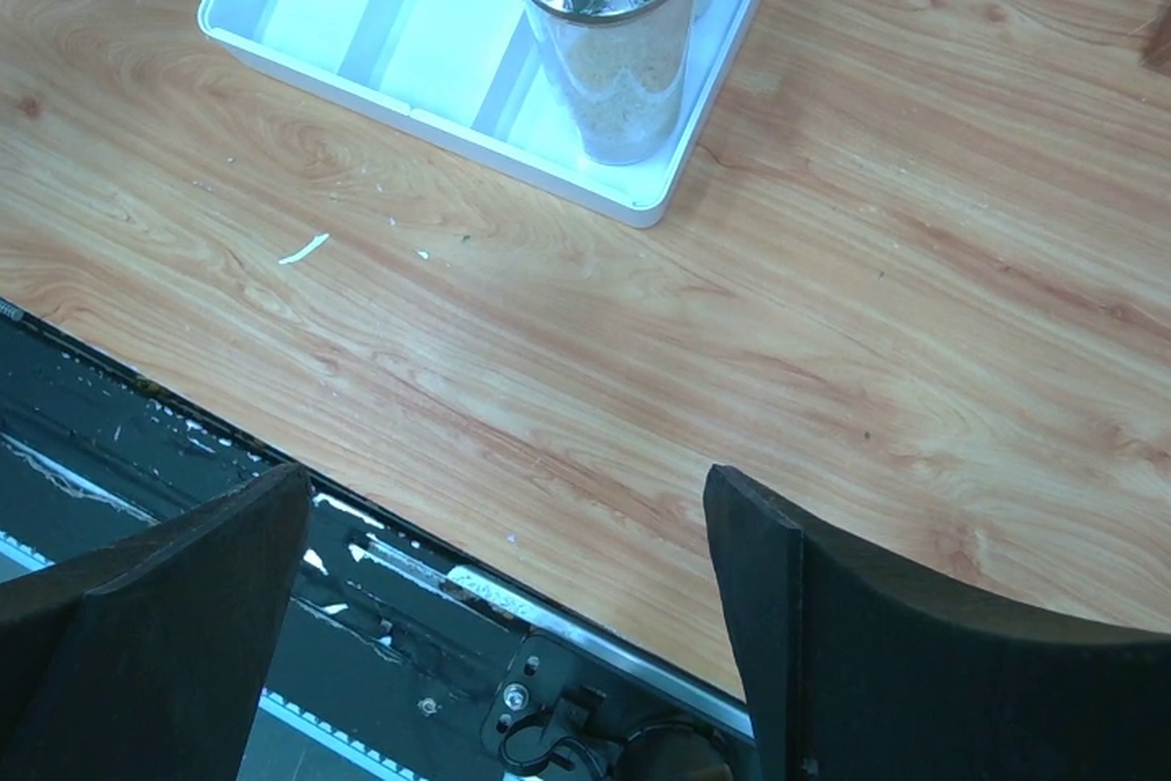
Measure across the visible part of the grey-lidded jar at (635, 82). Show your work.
Actual size ≈ 5.6 cm
Edge pixels: (552, 82), (683, 82)
Size in the image = 683 - 552 = 131 px
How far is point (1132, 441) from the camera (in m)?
0.331
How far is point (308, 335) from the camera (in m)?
0.400
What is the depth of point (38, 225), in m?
0.430
